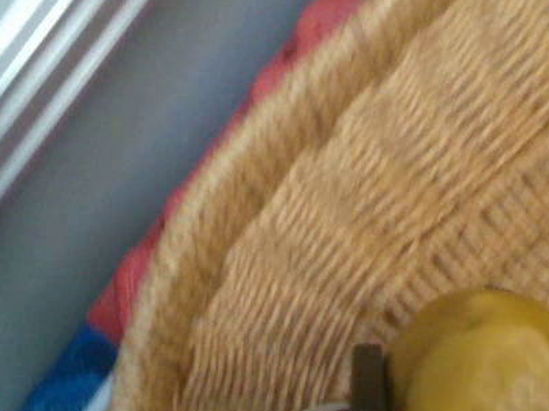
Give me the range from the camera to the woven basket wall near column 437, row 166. 10.6 inches
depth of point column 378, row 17 9.1 inches
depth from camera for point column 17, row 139 17.8 inches
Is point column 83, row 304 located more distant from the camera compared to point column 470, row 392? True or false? true
